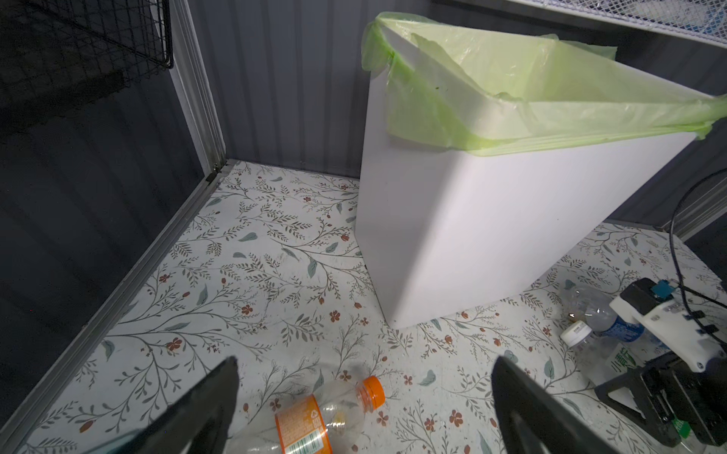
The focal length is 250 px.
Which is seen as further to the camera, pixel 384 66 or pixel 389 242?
pixel 389 242

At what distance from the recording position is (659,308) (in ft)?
0.963

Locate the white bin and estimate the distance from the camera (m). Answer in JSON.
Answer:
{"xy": [491, 236], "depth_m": 0.258}

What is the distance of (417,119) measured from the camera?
19.8cm

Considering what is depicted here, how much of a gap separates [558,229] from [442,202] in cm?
18.6

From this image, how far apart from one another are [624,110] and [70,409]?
22.70 inches

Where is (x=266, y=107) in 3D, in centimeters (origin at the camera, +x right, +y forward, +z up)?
(-21.0, 55.1, 24.1)

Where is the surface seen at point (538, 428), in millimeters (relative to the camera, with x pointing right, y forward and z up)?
(47, 69, -51)

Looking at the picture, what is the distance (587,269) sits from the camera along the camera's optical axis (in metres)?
0.521

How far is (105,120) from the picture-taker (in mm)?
362

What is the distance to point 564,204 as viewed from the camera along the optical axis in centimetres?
25.6

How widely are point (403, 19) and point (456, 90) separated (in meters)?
0.184

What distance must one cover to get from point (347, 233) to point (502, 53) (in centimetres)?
35.6

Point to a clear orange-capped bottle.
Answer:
[315, 421]

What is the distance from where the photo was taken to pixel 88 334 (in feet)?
1.185

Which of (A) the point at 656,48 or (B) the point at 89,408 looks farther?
(A) the point at 656,48

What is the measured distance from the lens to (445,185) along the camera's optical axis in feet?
0.660

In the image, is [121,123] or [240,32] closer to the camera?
[121,123]

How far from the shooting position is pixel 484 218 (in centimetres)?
23.0
